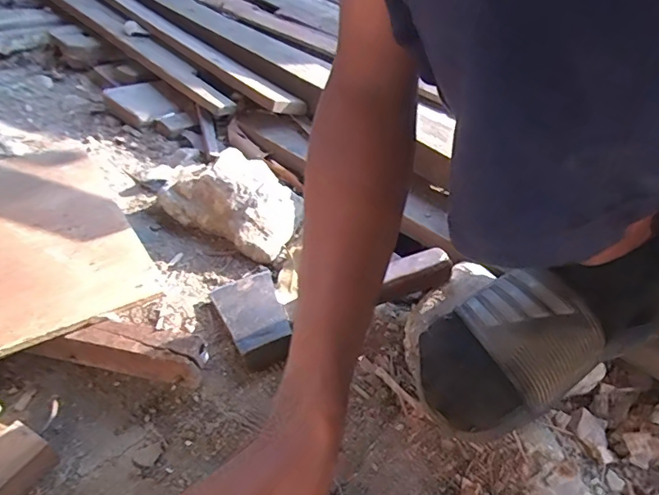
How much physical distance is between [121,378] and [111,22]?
0.705 meters

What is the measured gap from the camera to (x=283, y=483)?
0.720 ft

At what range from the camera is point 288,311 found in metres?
0.480

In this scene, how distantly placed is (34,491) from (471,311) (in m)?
0.368

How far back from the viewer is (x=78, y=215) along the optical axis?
557mm

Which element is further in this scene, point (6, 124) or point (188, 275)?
point (6, 124)

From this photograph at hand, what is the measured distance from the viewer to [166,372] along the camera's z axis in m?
0.423

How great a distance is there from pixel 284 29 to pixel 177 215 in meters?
0.619

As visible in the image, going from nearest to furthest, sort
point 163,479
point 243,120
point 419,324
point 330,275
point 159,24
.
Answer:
point 330,275 < point 163,479 < point 419,324 < point 243,120 < point 159,24

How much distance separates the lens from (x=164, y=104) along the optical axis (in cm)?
76.4

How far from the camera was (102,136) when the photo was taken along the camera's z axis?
0.747m

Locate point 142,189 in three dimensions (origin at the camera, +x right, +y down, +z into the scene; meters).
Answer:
(-0.251, -0.076, 0.663)

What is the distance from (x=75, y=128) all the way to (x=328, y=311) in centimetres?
67.7

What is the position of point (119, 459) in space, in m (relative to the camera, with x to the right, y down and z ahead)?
(-0.171, 0.173, 0.388)

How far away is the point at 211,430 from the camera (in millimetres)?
412

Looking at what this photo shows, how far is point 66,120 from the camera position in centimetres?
79.6

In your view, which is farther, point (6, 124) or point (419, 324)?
point (6, 124)

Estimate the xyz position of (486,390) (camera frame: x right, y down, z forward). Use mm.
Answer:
(116, 107, 354)

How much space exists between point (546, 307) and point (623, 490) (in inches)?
7.44

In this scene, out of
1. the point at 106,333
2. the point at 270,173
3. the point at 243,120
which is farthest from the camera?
the point at 243,120

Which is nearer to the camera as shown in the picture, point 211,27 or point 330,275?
point 330,275

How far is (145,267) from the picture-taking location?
48.5 cm

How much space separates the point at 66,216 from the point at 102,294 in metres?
0.150
